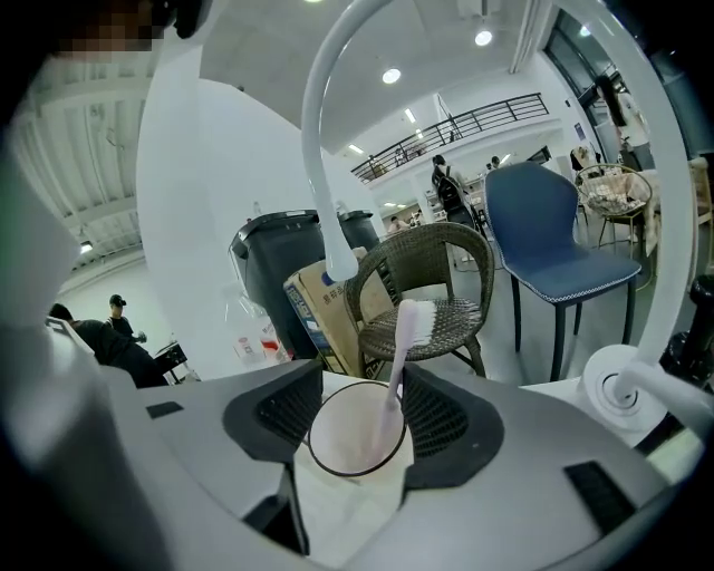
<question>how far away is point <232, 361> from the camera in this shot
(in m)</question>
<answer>Roughly 0.997 m</answer>
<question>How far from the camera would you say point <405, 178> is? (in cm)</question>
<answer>Roughly 468.0 cm</answer>
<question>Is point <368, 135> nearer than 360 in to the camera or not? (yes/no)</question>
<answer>Yes</answer>
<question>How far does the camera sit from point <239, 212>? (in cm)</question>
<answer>Roughly 113.9 cm</answer>
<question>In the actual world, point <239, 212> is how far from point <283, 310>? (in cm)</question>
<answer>Roughly 97.3 cm</answer>
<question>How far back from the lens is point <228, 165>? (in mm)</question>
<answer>Roughly 1100 mm</answer>
